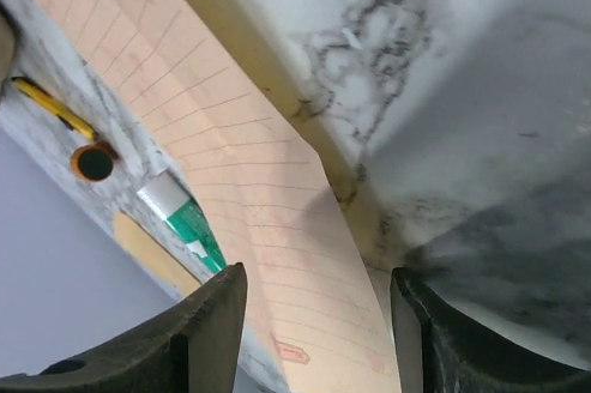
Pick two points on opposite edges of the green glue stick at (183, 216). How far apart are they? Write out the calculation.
True span ≈ 6.0 cm
Endpoints: (150, 181), (225, 260)
Apparent span = √((225 − 150)² + (260 − 181)²) = 109 px
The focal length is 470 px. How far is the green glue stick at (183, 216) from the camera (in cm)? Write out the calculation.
Depth = focal length × true span / apparent span = 470 × 6.0 / 109 = 25.9 cm
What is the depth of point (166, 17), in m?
0.137
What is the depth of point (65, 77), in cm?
27.3
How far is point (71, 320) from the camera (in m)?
0.879
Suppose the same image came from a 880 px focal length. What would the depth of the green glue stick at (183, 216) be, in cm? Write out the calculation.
Depth = focal length × true span / apparent span = 880 × 6.0 / 109 = 48.4 cm
